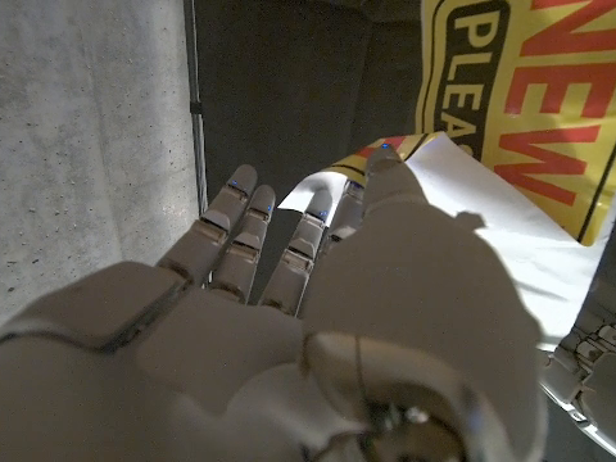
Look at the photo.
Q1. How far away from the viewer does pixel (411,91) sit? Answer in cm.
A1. 51 centimeters

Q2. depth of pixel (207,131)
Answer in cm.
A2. 71 centimeters

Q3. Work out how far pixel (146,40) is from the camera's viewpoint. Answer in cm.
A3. 59 centimeters

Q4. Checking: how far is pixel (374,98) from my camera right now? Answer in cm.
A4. 53 centimeters

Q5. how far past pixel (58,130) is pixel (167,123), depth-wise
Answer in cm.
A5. 23 centimeters

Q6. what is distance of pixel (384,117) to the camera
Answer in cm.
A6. 54 centimeters

